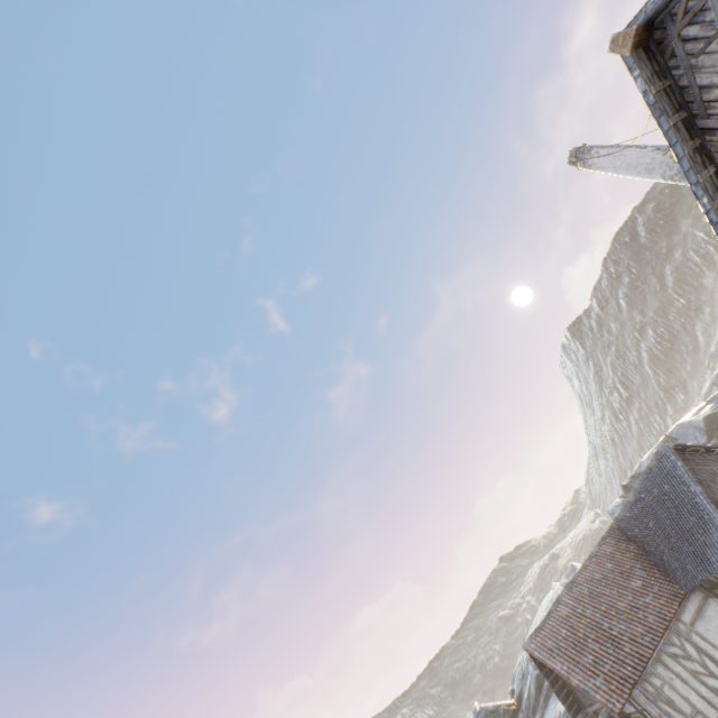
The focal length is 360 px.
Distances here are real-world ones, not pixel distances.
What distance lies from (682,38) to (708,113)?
3.85 feet

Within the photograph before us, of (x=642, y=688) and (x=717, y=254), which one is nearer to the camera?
(x=642, y=688)

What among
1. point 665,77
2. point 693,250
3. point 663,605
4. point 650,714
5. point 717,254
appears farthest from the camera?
point 693,250

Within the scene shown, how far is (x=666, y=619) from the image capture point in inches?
536

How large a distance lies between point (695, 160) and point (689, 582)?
52.6ft

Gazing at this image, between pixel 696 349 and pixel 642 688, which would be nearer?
pixel 642 688

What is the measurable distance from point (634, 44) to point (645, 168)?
6.76m

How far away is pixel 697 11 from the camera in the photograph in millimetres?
5168

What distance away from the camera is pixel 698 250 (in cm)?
7450

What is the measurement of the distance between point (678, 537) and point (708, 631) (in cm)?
316

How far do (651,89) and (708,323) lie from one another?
9160 centimetres

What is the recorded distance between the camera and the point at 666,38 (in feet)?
18.2

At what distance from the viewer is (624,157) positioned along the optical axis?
10922mm

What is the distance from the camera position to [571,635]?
1520 cm

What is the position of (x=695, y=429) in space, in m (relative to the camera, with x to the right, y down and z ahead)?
(26.03, 5.43, 27.81)

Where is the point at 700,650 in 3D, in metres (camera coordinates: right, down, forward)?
(12.29, 10.47, 12.91)

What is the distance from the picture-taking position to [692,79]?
18.2ft

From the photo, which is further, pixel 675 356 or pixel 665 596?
pixel 675 356

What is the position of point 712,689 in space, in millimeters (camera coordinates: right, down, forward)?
(12001, 11202, 12172)

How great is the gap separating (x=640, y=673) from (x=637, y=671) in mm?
111

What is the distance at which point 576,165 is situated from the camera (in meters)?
12.2

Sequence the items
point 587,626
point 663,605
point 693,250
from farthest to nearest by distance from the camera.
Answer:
point 693,250 > point 587,626 > point 663,605

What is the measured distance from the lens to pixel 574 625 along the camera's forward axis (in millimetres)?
15531
